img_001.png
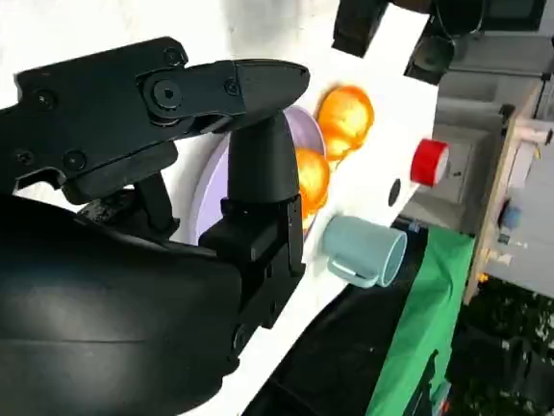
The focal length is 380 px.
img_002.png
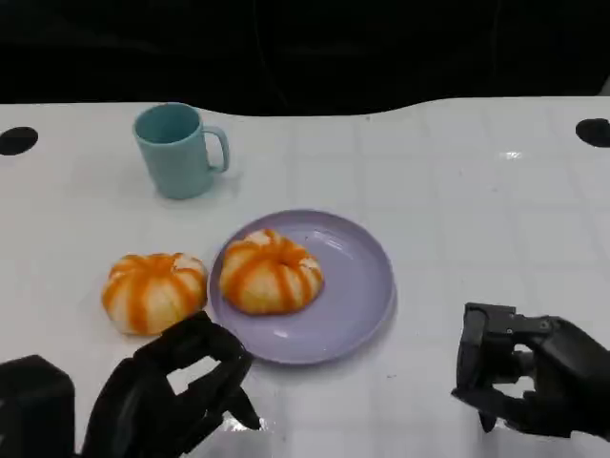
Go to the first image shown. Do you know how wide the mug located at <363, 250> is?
11.7 centimeters.
